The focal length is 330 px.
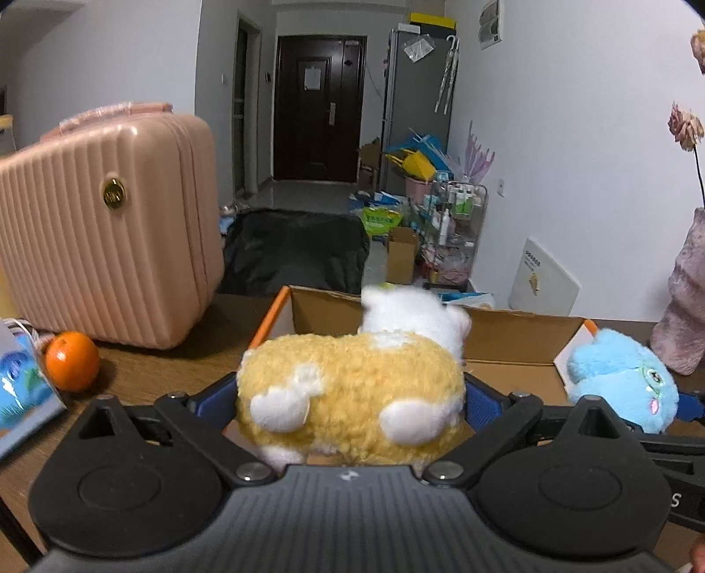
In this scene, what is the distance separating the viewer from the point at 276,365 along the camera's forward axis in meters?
0.12

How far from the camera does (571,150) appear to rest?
88.8 centimetres

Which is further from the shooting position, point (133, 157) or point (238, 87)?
point (238, 87)

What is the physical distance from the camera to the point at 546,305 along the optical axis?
1044 millimetres

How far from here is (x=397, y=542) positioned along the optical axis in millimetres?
40

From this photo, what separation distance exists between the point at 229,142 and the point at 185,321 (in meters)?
3.04

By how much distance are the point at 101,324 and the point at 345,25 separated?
4497 mm

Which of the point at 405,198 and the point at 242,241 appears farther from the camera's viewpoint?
the point at 405,198

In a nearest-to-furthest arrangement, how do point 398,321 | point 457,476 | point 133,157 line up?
point 457,476, point 398,321, point 133,157

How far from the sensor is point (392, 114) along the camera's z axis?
2346 millimetres

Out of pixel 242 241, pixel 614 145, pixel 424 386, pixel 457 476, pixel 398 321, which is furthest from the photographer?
pixel 242 241

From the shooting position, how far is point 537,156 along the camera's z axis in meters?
1.12

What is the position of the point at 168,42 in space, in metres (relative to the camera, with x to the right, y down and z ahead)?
(-1.345, -1.857, 1.607)

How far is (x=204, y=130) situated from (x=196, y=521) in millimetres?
338

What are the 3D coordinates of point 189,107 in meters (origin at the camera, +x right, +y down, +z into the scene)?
(-1.173, -1.361, 1.909)

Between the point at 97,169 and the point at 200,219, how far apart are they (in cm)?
12.0

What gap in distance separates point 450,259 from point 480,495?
1.94 meters

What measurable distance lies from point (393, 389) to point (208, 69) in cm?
280.0

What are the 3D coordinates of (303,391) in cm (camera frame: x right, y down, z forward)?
(-1.6, 3.3, 10.7)

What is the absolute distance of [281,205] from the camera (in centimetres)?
334.1

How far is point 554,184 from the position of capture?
40.00 inches

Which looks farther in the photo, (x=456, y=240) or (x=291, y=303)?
(x=456, y=240)

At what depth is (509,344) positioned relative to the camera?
0.31m
